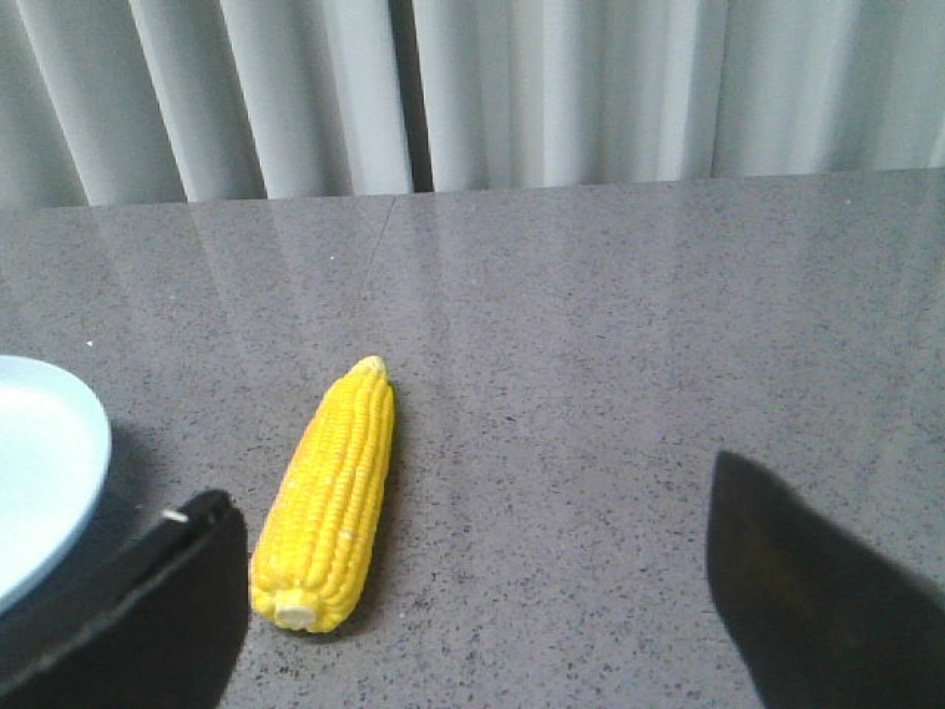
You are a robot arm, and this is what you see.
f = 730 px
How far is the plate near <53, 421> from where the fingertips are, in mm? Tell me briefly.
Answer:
423 millimeters, roughly.
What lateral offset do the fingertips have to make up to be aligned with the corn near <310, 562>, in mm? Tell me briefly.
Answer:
For the corn near <310, 562>: 70 millimeters left.
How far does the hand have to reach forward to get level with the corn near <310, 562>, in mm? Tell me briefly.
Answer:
Looks like 155 millimeters.
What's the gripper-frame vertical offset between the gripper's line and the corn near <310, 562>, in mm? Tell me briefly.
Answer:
Target offset 124 millimeters down.
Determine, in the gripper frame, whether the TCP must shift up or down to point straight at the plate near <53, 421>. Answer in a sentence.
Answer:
Move down.
